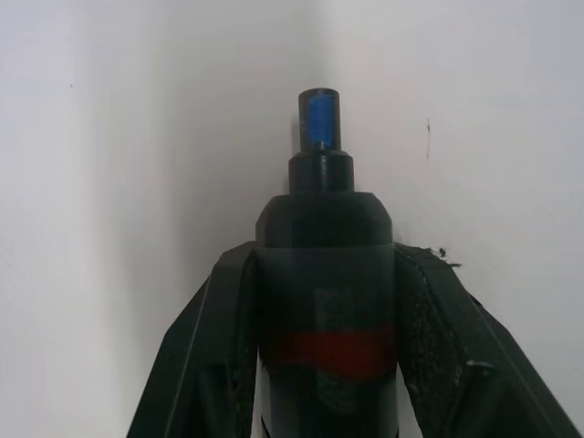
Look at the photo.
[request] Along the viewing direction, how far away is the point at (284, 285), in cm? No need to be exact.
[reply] 8
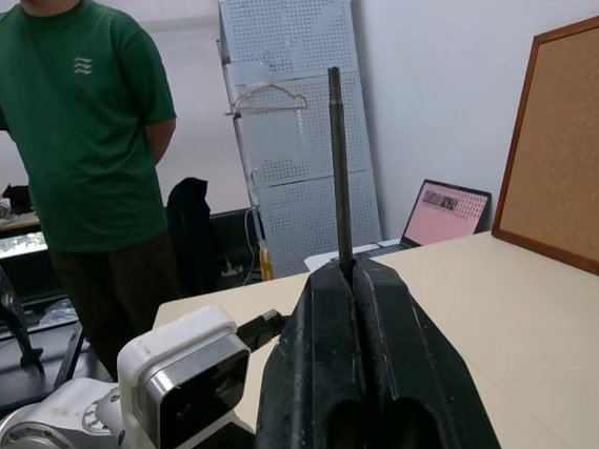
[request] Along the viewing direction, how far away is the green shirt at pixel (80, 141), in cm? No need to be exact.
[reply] 103
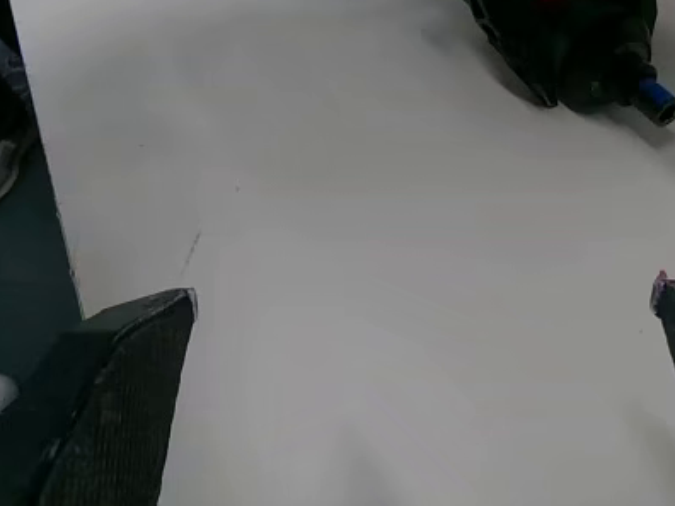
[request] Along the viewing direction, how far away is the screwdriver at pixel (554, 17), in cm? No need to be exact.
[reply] 23
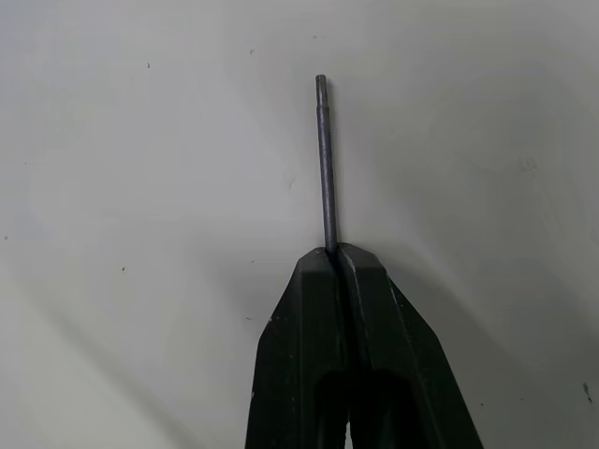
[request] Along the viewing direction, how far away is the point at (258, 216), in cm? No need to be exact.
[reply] 10
